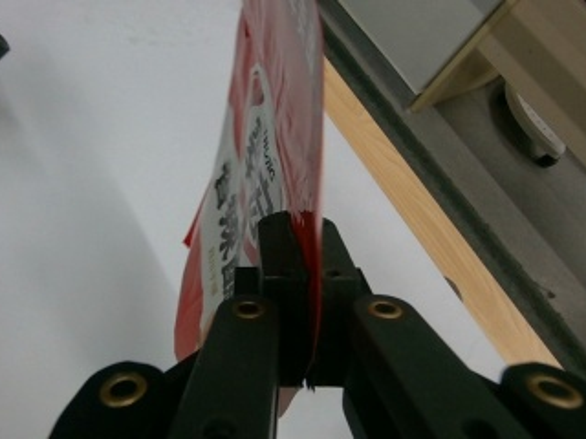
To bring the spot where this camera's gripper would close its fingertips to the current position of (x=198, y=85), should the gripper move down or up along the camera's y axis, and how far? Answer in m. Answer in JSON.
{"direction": "up", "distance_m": 0.161}

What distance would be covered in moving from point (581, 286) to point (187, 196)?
1600 millimetres

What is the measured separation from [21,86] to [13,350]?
9.91 inches

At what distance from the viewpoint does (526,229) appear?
5.006 ft

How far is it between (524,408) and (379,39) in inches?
66.95

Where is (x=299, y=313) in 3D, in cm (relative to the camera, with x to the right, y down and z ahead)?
(0.1, 1.9, 8.1)

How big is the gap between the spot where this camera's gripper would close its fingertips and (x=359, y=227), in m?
0.336

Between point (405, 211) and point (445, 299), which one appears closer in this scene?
point (445, 299)

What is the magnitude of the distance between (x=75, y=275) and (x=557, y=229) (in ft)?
5.707

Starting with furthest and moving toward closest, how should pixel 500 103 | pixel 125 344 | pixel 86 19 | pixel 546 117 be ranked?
pixel 500 103 → pixel 546 117 → pixel 86 19 → pixel 125 344

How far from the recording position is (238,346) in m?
0.062

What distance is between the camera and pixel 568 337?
1.361 meters

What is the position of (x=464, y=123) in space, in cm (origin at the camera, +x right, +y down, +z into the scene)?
(69.7, -39.5, 169.4)

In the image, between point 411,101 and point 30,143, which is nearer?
point 30,143

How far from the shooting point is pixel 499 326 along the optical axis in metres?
0.478

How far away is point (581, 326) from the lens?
1.403 m

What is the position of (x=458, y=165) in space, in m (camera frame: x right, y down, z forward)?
(0.619, -0.204, 1.554)

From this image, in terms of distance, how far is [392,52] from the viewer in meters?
1.552

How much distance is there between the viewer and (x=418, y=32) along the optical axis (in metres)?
1.443

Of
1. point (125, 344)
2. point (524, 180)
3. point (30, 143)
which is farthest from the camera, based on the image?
point (524, 180)

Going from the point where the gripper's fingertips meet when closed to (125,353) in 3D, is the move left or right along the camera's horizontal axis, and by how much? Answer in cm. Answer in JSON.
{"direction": "left", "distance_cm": 12.7}

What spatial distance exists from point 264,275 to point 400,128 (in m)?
1.547

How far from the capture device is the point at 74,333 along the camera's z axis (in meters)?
0.287

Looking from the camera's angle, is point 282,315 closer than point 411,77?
Yes

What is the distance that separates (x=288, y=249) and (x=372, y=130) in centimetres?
49.1

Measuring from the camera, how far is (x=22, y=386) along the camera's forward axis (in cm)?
26.0

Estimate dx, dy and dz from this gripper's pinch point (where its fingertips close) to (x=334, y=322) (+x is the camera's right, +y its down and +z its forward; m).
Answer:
(0.009, 0.014, -0.034)
